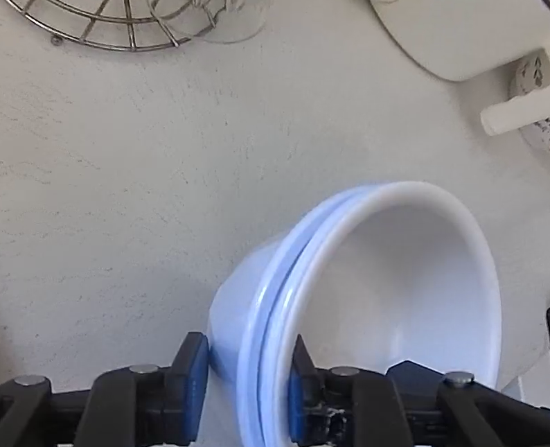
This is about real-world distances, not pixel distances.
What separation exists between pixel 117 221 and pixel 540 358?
0.41 m

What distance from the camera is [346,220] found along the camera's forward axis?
14.2cm

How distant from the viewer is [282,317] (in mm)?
126

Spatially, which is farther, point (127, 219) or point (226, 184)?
point (226, 184)

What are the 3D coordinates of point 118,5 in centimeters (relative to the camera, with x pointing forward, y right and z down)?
(26.1, -8.6, -12.1)

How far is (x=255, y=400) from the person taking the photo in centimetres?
13.0

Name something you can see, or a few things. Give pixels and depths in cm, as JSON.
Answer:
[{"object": "pale counter", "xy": [80, 138], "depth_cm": 24.0}]

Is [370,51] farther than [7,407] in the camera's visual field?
Yes

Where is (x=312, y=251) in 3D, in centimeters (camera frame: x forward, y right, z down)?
(13.4, 1.0, 0.7)

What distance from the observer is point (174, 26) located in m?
0.28

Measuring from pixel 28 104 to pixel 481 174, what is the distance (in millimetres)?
361

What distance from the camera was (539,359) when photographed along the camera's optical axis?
445 millimetres

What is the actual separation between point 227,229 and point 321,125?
101mm

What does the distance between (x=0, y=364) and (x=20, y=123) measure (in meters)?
0.11

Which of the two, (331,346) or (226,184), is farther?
(226,184)

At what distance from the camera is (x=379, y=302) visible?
0.723ft

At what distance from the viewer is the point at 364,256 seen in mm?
209

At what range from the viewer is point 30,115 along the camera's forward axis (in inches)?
8.93
